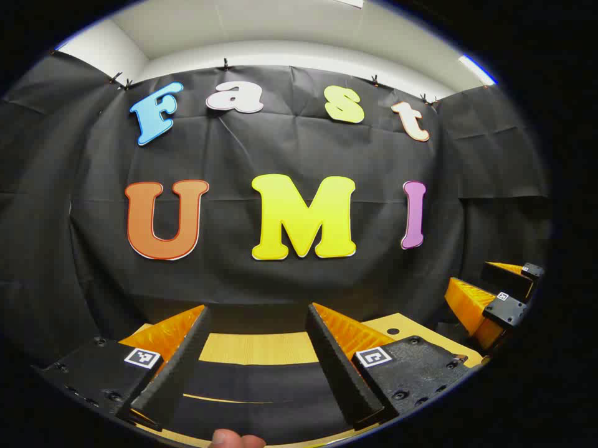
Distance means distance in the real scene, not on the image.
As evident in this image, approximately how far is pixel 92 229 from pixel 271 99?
843 mm

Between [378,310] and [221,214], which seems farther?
[378,310]

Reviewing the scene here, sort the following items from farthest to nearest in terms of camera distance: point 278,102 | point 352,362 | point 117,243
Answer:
point 278,102 → point 117,243 → point 352,362

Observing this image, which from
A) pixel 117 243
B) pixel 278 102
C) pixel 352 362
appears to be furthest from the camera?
pixel 278 102

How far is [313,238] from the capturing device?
23.85 inches

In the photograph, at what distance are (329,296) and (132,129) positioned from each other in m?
1.022

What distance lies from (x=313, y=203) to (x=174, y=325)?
54.8 centimetres

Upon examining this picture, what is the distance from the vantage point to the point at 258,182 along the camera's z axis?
1.897 feet

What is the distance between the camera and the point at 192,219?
53.6 centimetres

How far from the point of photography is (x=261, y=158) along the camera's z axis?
58.4cm

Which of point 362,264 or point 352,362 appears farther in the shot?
point 362,264

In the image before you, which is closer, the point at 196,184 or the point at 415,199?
the point at 196,184

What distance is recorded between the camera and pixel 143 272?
0.482m

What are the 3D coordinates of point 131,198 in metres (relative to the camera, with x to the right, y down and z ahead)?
(-0.552, -0.105, 0.487)

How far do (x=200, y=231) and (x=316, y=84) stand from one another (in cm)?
81.3

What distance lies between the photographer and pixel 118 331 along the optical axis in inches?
17.78

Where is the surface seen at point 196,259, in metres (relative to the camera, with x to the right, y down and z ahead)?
(-0.305, 0.122, 0.533)

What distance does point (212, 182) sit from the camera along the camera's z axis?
0.556 m

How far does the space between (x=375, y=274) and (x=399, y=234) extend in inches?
7.51

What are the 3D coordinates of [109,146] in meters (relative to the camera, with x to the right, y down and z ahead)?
(-0.682, -0.347, 0.430)

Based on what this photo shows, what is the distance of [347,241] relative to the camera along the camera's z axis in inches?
24.74

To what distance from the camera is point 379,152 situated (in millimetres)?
669

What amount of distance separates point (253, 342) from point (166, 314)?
1.092 feet
